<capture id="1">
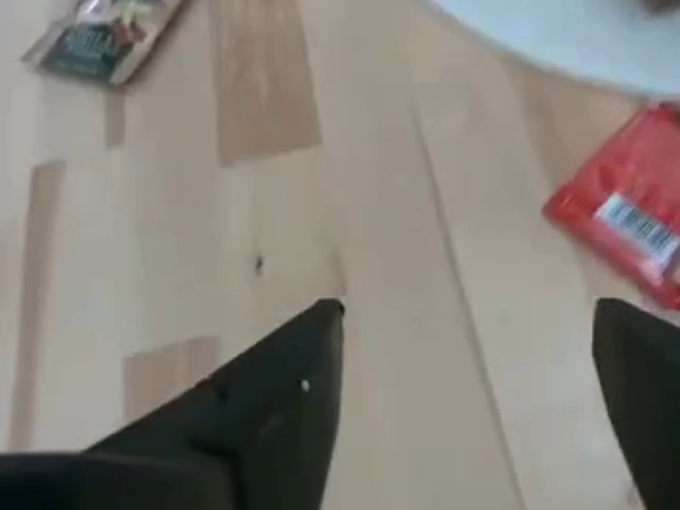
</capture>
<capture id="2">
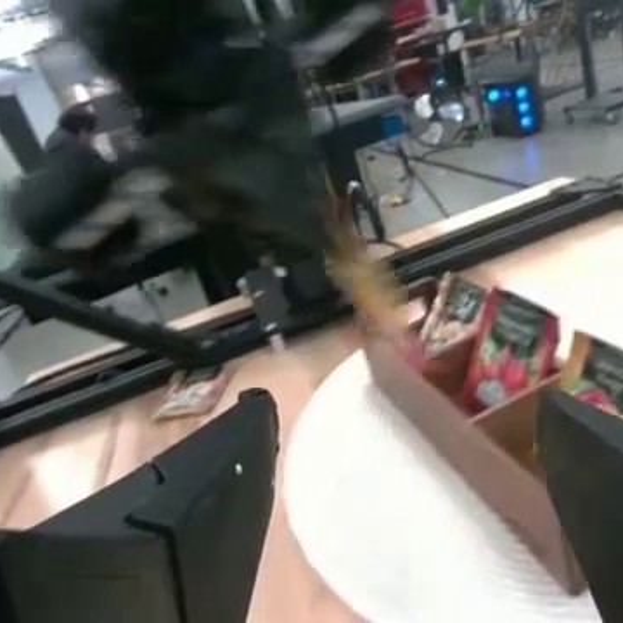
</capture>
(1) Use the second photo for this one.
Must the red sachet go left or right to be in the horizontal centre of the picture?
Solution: left
